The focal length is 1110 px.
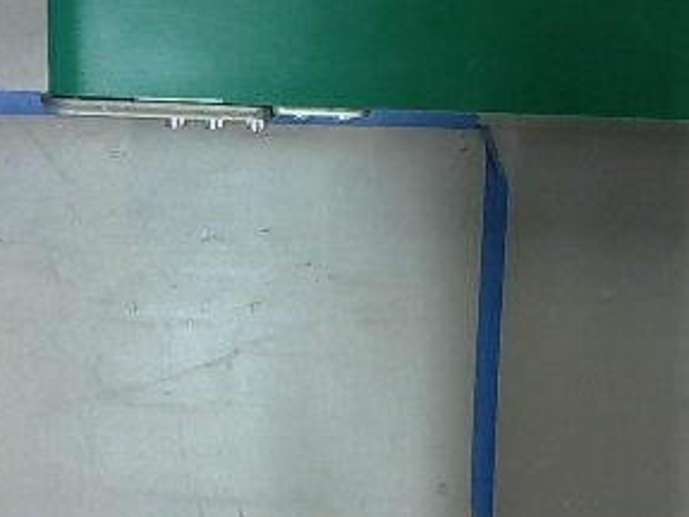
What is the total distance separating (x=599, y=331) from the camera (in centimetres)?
47.3

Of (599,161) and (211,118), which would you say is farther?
(599,161)

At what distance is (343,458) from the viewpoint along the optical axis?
1.622 ft

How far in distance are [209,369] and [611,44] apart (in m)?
0.224

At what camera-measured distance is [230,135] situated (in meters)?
0.464

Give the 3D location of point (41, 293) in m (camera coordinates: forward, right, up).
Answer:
(0.486, -0.128, -0.014)

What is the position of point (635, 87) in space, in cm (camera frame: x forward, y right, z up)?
(37.9, 10.2, 6.0)

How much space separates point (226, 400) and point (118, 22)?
180 millimetres

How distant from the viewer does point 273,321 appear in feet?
1.581

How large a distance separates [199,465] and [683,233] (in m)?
0.232

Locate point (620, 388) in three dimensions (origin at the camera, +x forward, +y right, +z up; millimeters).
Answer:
(479, 120, -57)

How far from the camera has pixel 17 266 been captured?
0.484 metres

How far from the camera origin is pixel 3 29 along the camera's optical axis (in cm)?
45.9

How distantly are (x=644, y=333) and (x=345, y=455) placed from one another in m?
0.140

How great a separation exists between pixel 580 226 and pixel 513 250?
3.0 centimetres

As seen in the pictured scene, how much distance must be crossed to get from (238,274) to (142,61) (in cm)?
11.9

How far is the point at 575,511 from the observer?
49.3 cm

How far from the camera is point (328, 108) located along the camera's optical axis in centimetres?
38.9

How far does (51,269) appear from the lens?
48.3cm
